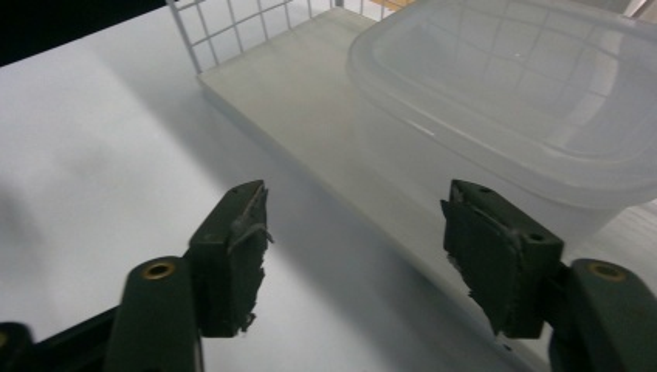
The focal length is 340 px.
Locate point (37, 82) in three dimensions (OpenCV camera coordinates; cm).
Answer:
(-25.1, -9.0, 29.0)

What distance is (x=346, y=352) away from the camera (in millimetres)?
148

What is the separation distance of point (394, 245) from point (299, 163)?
0.241 feet

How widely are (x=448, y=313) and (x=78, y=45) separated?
1.298 feet

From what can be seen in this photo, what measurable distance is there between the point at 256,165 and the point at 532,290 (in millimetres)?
177

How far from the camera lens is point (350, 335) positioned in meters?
0.152

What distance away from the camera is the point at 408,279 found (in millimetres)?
166

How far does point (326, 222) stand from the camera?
18.9 centimetres

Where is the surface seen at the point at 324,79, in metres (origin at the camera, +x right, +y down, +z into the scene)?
(-0.002, -0.078, 0.245)

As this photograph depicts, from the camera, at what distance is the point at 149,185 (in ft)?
0.706

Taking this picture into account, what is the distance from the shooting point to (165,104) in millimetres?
263

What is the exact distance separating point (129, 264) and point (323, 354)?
0.380 feet

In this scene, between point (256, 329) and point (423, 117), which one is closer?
point (423, 117)

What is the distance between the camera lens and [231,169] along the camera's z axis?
0.219 metres

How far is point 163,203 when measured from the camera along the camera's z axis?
0.674 ft

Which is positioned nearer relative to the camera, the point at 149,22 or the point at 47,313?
the point at 47,313

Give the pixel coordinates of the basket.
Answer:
[209,31]

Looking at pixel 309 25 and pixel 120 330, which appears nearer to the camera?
pixel 120 330
